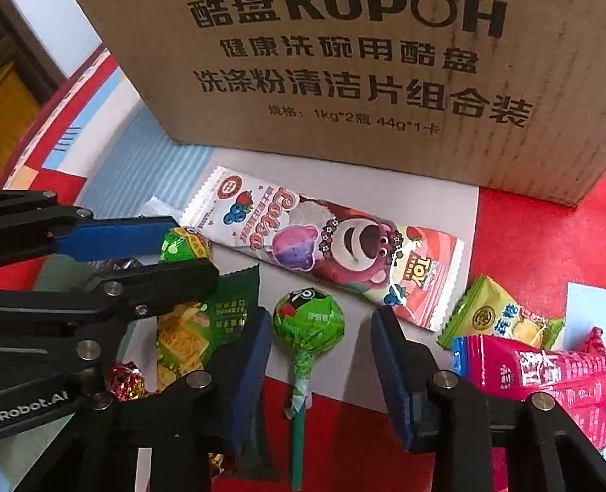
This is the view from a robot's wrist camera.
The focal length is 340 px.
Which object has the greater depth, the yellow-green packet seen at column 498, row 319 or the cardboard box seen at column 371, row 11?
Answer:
the yellow-green packet
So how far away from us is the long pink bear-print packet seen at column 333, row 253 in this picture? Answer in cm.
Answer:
~13.1 cm
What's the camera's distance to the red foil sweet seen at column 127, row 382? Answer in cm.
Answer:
~11.1 cm
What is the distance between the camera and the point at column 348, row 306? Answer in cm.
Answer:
~13.1 cm
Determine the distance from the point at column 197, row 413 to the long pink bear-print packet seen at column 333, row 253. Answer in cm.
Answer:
~8.1 cm
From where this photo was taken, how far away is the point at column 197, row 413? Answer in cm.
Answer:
~6.8 cm
